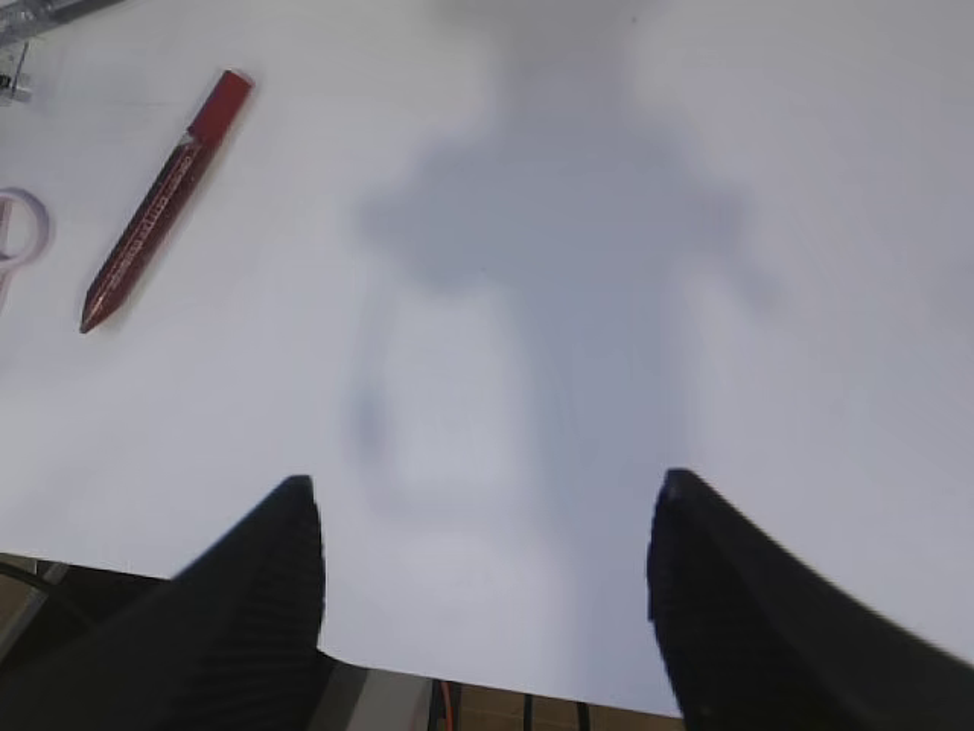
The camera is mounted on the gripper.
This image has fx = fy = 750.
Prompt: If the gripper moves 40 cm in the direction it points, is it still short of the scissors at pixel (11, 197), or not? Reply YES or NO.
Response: NO

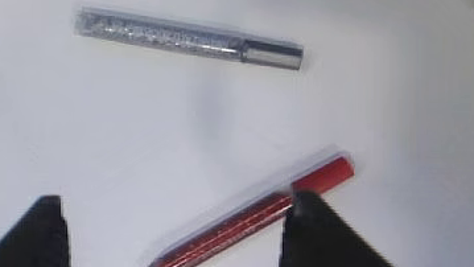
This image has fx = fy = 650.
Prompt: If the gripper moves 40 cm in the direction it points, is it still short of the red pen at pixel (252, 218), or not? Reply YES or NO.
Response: NO

